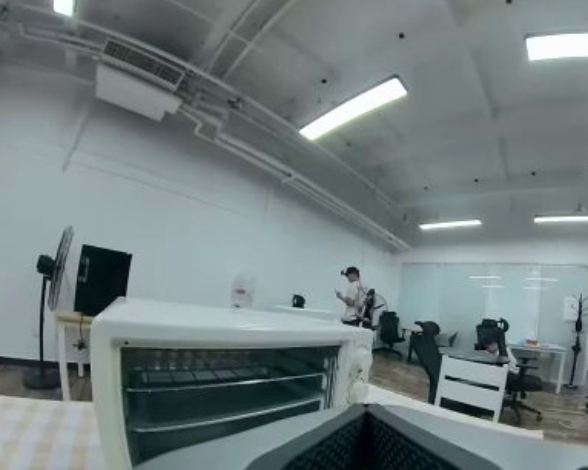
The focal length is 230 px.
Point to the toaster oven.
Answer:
(223,374)

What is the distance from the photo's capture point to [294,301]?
333.3 centimetres

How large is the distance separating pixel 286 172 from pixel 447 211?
145.17 inches

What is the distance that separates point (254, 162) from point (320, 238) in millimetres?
1697

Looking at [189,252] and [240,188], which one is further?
[240,188]

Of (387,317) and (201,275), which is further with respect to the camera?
(387,317)

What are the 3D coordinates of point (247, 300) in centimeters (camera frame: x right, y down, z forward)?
(-64.0, 85.2, 311.7)

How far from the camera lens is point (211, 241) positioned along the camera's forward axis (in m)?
3.12

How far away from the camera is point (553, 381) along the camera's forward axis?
5.835 ft

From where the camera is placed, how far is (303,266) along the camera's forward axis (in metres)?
3.82

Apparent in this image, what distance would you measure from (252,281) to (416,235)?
13.739 ft

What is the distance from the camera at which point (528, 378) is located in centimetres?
138.7

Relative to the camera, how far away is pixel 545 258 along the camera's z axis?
2.76m

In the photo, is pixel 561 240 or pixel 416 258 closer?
pixel 561 240

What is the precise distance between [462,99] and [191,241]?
147.94 inches

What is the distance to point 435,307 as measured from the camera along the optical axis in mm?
4227

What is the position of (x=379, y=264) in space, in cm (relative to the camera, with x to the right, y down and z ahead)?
(191.7, 64.1, 497.2)

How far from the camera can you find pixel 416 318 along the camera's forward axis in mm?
4467
